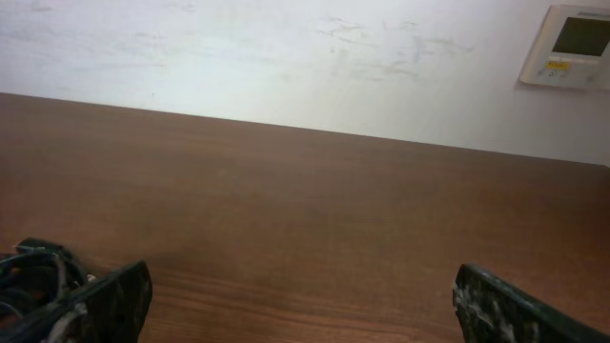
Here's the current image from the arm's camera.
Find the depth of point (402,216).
The depth is 40.8 cm.
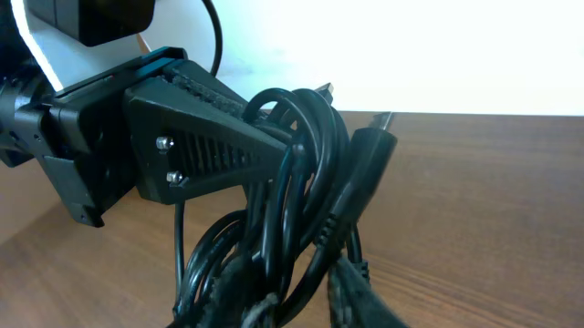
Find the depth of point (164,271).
The depth is 51.9 cm.
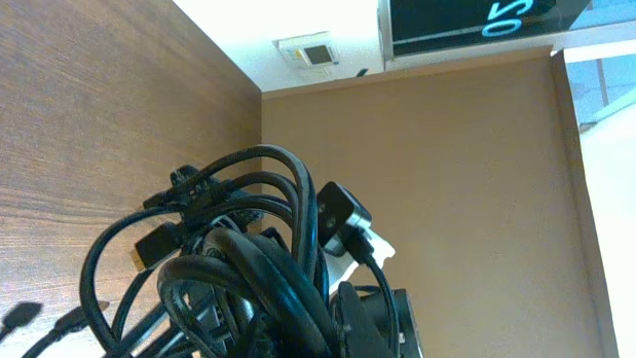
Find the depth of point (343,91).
The depth is 97.9 cm.
